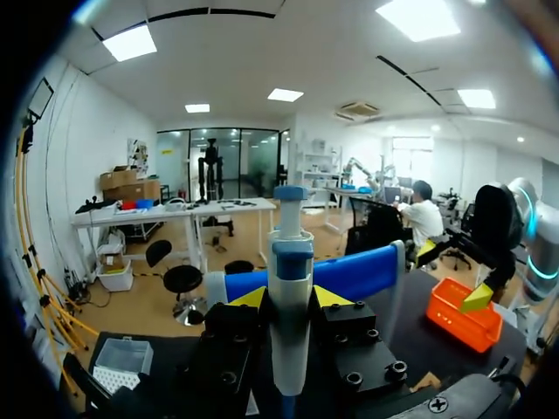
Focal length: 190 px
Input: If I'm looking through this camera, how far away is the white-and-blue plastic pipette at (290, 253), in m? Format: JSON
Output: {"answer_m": 0.09}
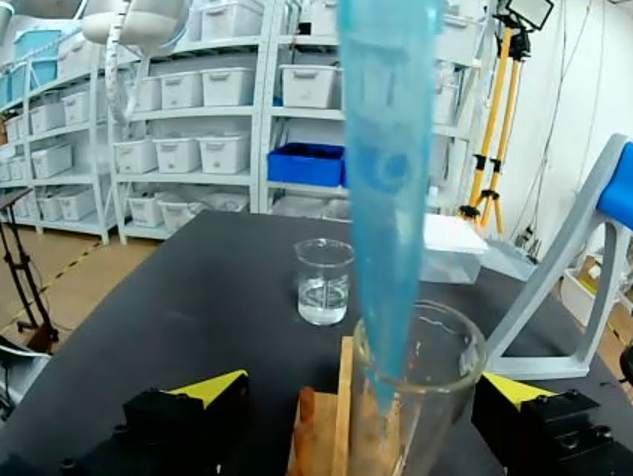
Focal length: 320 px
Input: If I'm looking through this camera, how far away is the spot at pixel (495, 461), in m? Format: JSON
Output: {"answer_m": 0.18}
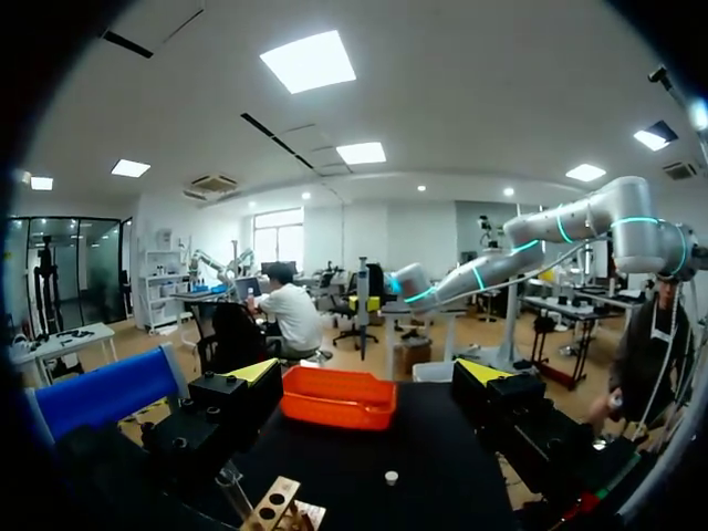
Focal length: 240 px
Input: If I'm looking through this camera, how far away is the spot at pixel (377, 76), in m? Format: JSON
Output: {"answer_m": 1.38}
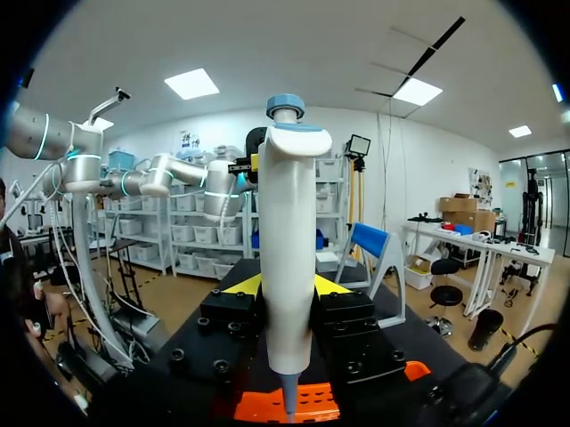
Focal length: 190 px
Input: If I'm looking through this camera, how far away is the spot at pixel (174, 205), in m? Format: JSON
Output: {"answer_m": 2.45}
